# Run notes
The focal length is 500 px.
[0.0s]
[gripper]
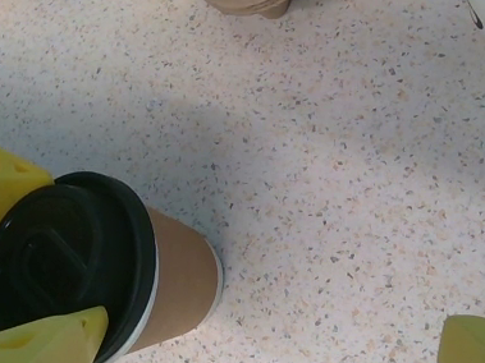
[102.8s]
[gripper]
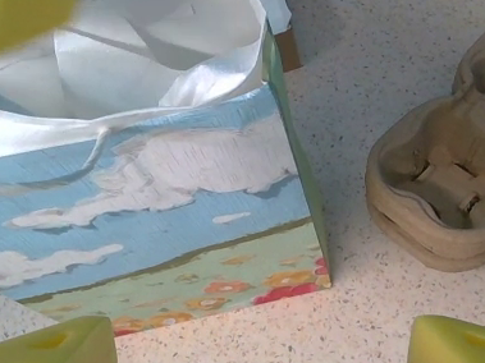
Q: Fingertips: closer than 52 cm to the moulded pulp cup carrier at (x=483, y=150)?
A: yep
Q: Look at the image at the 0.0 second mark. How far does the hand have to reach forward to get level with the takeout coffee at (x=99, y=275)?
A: 8.5 cm
